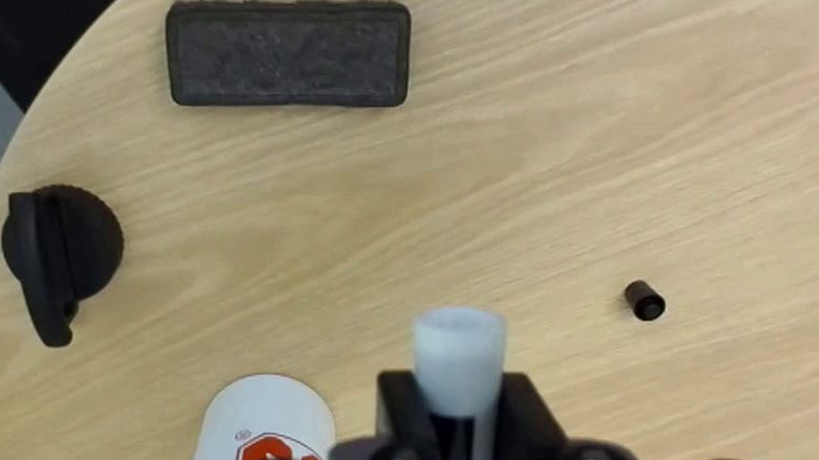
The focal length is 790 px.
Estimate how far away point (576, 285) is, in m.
0.490
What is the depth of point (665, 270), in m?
0.484
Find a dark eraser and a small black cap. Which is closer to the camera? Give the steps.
Dark eraser: pixel (255, 52), depth ≈ 40.5 cm
Small black cap: pixel (644, 300), depth ≈ 47.3 cm
Compare the depths: 40.5 < 47.3
Closer: dark eraser
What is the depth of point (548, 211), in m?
0.468
